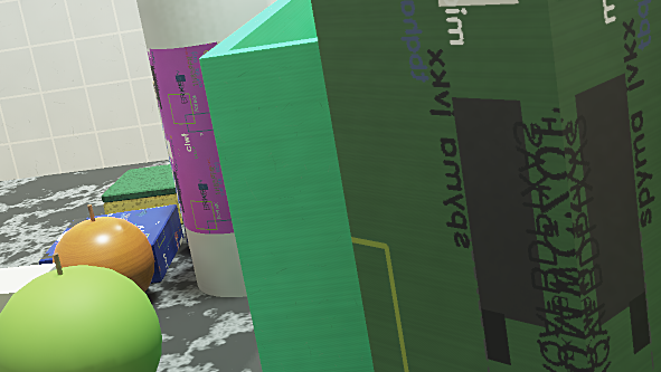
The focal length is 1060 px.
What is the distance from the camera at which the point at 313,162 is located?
399 millimetres

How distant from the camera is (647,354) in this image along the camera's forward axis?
0.922 feet

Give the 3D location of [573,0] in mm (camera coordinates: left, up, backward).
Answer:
(-56, 42, -244)

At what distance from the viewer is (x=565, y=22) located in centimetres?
24.3

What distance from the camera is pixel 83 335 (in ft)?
1.52

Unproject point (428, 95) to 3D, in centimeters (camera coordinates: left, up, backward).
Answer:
(-2.5, 2.3, -27.3)

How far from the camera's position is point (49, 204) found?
90.0cm

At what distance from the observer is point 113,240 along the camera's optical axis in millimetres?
612

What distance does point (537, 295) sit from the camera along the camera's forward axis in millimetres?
268

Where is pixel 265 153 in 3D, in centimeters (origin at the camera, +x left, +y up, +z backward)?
(2.4, 1.2, -40.1)

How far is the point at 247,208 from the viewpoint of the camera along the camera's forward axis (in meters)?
0.41

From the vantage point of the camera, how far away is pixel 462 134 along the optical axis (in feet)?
0.88
